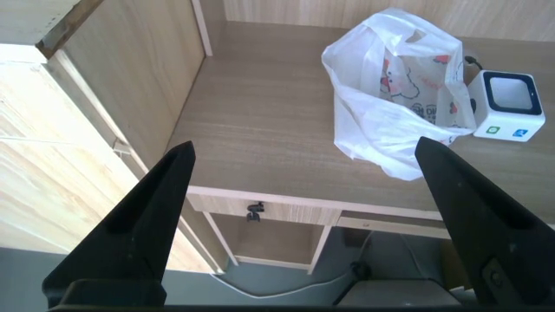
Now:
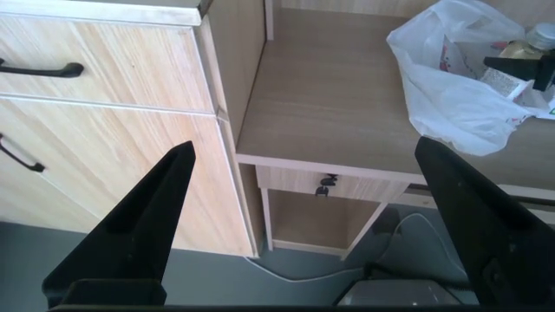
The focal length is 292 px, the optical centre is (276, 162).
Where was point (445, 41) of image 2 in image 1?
[387, 54]
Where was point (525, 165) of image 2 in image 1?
hidden
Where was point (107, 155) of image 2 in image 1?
[23, 184]
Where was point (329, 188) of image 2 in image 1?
[260, 213]
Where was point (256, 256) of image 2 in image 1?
[220, 272]
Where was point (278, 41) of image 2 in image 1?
[218, 56]
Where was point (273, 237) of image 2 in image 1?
[235, 254]
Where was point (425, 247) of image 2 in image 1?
[394, 259]
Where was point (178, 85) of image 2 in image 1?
[58, 119]
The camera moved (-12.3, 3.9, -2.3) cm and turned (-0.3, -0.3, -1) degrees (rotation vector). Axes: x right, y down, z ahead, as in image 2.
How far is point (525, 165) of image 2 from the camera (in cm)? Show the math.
In image 1: hidden, so can't triangulate
Estimated depth ≈ 47.2 cm
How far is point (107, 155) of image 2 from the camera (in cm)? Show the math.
In image 1: (23, 184)
Lens distortion: small
Corrected for the turn = (23, 184) rotated by (0.3, 0.3, 1) degrees = (25, 178)
Parallax in x = 25 - 107 = -82 px
Pixels from centre = 25 - 276 = -251 px
Depth = (focal length · move right - pixels from centre · move ahead) / parallax = (292 · (-12.3) - (-251) · (-2.3)) / (-82) = (-3591.6 - 577.3) / (-82) = -4168.9 / (-82) = 50.8 cm
